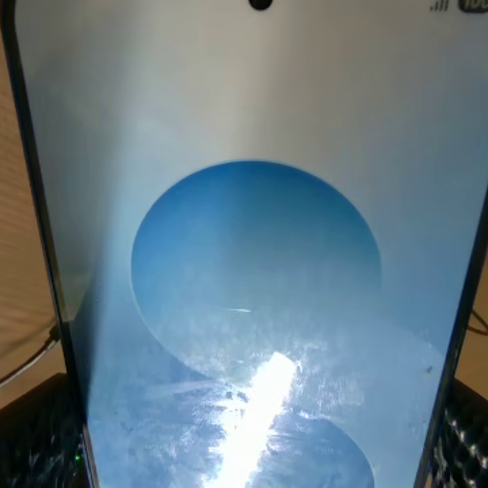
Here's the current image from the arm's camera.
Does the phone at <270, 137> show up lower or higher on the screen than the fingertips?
higher
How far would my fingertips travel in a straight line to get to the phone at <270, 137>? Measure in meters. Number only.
0.057
